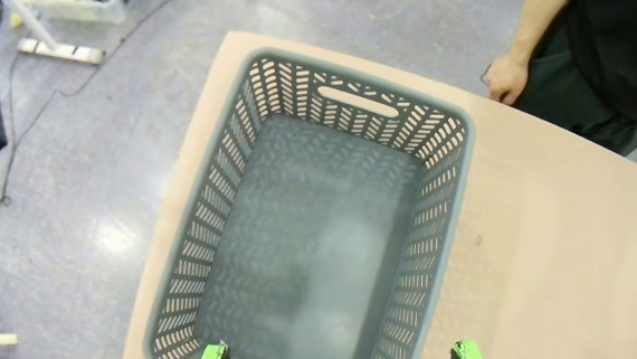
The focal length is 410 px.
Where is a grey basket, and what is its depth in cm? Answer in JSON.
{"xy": [252, 257], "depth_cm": 44.5}
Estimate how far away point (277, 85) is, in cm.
40.2
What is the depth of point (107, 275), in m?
1.264
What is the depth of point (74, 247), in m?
1.270
